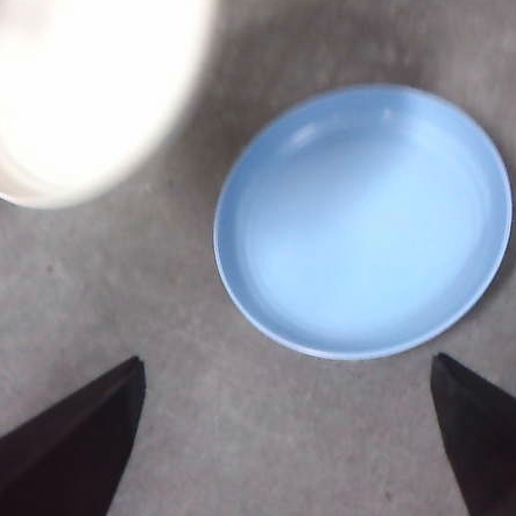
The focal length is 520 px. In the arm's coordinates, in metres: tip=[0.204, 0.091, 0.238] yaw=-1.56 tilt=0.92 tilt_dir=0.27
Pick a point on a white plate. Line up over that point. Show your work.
White plate: at (75, 73)
Spot straight below the gripper: (408, 473)
Gap right in the image ≈ -0.143 m
Gap up in the image ≈ 0.194 m
Image right, in the arm's axes = (cos(yaw), sin(yaw)) = (cos(-1.56), sin(-1.56)) = (0.011, -1.000)
Image up, in the arm's axes = (-sin(yaw), cos(yaw)) = (1.000, 0.011)
Move = gap right × image right + gap up × image up = -0.143 × (0.011, -1.000) + 0.194 × (1.000, 0.011) = (0.192, 0.145) m
Target = tip + move = (0.204, 0.091) + (0.192, 0.145) = (0.396, 0.236) m
Length of the move = √(0.192² + 0.145²) = 0.241 m
Already lined up (within 0.02 m)? 0.241 ≥ 0.02, so no
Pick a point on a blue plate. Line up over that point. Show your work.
Blue plate: at (362, 218)
Spot straight below the gripper: (408, 473)
Gap right in the image ≈ -0.012 m
Gap up in the image ≈ 0.166 m
Image right, in the arm's axes = (cos(yaw), sin(yaw)) = (cos(-1.56), sin(-1.56)) = (0.011, -1.000)
Image up, in the arm's axes = (-sin(yaw), cos(yaw)) = (1.000, 0.011)
Move = gap right × image right + gap up × image up = -0.012 × (0.011, -1.000) + 0.166 × (1.000, 0.011) = (0.166, 0.014) m
Target = tip + move = (0.204, 0.091) + (0.166, 0.014) = (0.370, 0.105) m
Length of the move = √(0.166² + 0.014²) = 0.167 m
Already lined up (within 0.02 m)? 0.167 ≥ 0.02, so no
